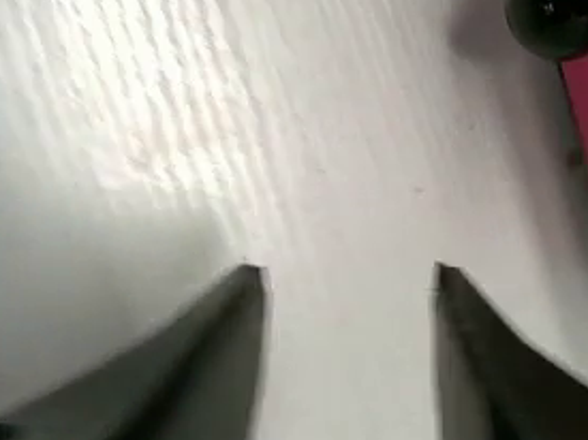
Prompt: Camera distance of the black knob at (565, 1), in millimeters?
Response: Around 211 millimeters

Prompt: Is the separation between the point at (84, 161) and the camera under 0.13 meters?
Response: No

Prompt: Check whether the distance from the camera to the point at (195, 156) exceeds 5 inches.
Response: Yes

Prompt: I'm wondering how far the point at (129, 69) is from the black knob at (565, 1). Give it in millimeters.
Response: Around 115 millimeters

